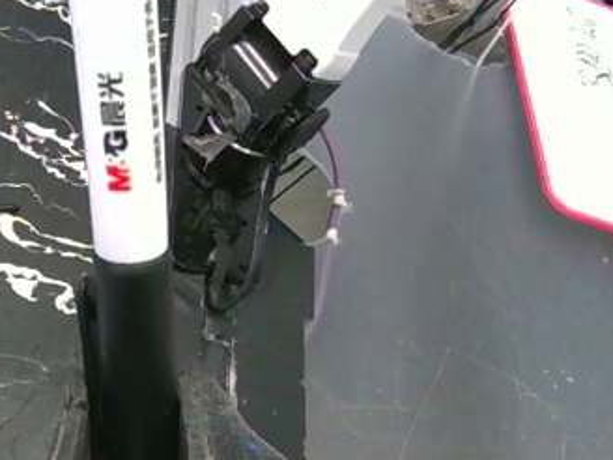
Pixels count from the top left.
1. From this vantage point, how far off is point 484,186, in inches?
Somewhere near 30.6in.
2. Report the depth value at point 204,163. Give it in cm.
Close to 58.4cm.
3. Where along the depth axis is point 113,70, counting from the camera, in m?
The camera is 0.095m from point 113,70.
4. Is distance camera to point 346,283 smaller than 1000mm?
yes
